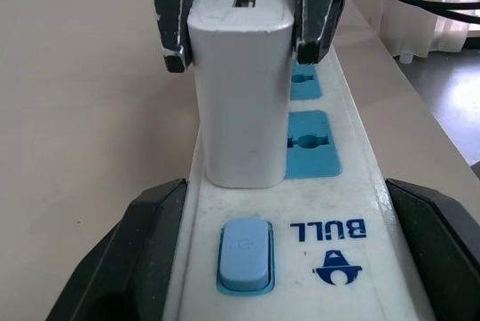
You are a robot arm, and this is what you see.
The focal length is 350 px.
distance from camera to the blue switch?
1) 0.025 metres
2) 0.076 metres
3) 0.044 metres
2)
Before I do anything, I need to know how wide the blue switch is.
0.011 metres
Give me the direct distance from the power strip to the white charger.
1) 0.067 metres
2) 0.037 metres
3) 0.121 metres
2)
